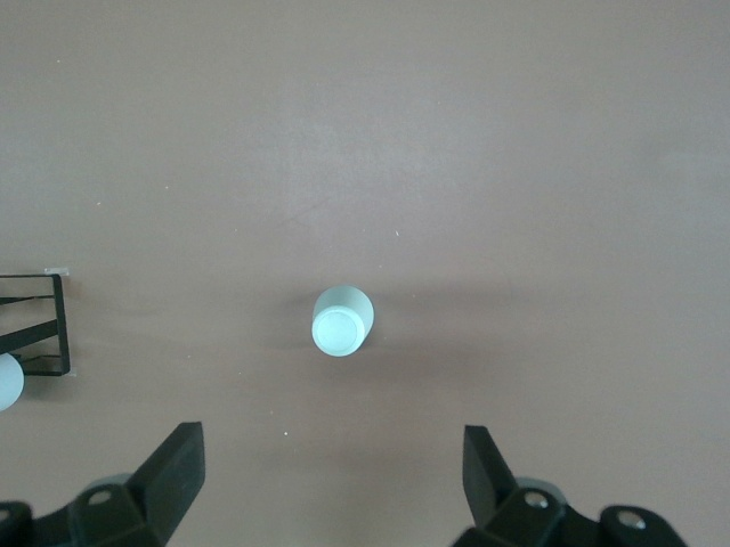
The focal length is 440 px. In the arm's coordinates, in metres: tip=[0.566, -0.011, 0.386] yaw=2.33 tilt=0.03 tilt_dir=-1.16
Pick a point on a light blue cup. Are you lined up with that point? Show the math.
Light blue cup: at (343, 316)
Where the gripper would land: (365, 290)
Offset right in the image ≈ -0.021 m
Offset up in the image ≈ -0.016 m
Image right, in the arm's axes = (cos(yaw), sin(yaw)) = (cos(2.33), sin(2.33)) = (-0.688, 0.725)
Image up, in the arm's axes = (-sin(yaw), cos(yaw)) = (-0.725, -0.688)
Move = offset right · image right + offset up · image up = -0.021 · (-0.688, 0.725) + (-0.016) · (-0.725, -0.688) = (0.026, -0.004) m
Goal = tip + move = (0.566, -0.011) + (0.026, -0.004) = (0.592, -0.015) m
Distance to move = √(0.026² + (-0.004)²) = 0.026 m
Lined up (within 0.02 m)? 0.026 ≥ 0.02, so no
